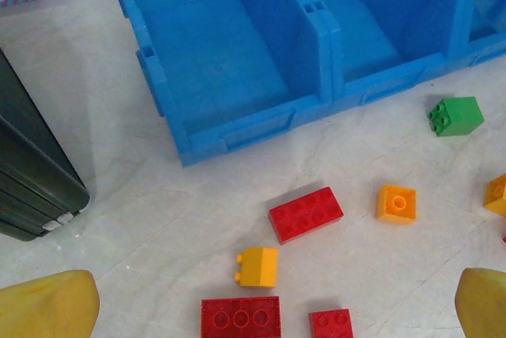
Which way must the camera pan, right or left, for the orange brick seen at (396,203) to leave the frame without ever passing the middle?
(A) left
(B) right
(A)
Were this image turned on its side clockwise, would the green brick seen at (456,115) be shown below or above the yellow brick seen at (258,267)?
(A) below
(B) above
(A)
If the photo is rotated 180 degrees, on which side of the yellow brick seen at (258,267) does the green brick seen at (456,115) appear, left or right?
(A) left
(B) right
(A)
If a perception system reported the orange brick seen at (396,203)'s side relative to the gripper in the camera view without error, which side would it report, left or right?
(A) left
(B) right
(B)
